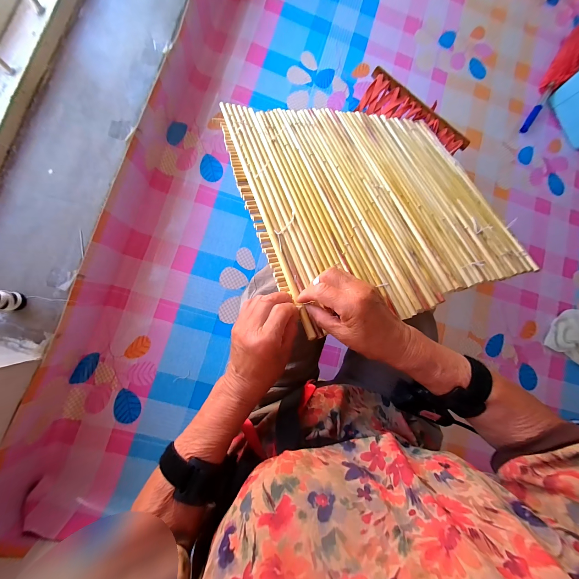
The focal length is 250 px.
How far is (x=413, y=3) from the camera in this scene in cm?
86.1

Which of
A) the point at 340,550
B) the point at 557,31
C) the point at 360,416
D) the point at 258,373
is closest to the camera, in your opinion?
the point at 340,550

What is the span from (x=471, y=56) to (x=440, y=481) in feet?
4.248

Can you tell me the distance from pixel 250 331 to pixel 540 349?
1.007 meters

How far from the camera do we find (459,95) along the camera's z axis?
34.46 inches

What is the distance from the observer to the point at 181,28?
61.6cm

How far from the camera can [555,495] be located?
8.10 inches

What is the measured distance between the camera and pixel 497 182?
84.1cm

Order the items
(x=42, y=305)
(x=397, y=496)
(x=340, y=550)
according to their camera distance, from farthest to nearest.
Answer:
1. (x=42, y=305)
2. (x=397, y=496)
3. (x=340, y=550)

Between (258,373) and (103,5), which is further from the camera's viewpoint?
(103,5)

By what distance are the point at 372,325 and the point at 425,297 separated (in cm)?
15.8

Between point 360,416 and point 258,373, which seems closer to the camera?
point 258,373

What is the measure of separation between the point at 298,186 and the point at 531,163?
3.272ft

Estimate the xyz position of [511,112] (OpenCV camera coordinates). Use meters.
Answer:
(0.783, -0.623, 0.864)

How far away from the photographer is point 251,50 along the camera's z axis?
780 mm

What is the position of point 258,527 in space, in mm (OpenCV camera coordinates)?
(-23, 177, 183)

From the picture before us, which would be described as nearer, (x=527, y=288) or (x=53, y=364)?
(x=53, y=364)

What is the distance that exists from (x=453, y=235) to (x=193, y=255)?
643 millimetres

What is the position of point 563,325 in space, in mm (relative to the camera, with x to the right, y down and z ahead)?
(863, 112, 772)

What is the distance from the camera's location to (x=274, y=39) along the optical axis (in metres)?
0.787

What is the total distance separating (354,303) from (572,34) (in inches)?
58.61

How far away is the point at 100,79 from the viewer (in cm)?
57.2

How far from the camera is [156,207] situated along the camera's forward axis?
2.327 feet
